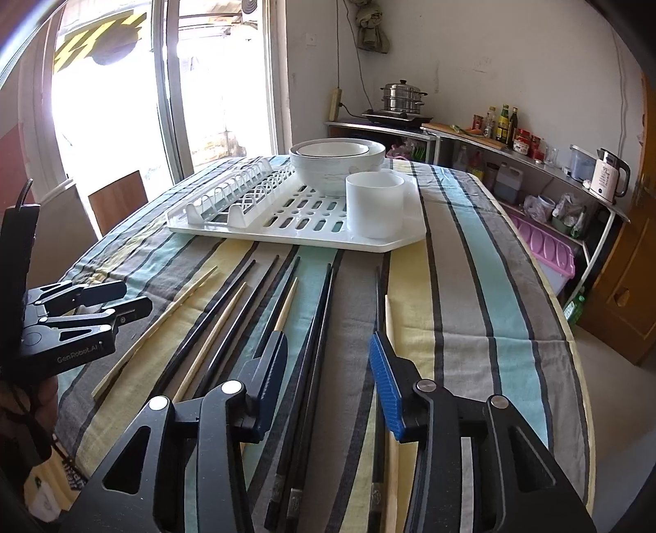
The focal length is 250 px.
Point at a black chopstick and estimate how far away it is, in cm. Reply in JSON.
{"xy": [183, 350], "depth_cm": 18.2}
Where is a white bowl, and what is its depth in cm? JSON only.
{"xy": [324, 174], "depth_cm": 33.8}
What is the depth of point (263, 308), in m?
0.220
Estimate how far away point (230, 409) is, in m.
0.067
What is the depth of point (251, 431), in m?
0.063
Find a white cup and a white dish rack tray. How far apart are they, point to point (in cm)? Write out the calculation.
White cup: at (374, 195), depth ≈ 24.9 cm
White dish rack tray: at (265, 208), depth ≈ 35.9 cm
Offset across the image ≈ 14.1 cm
Depth offset = 35.9 - 24.9 = 11.0 cm
Total distance = √(offset across the image² + depth offset²) = √(14.1² + 11.0²) = 17.9 cm
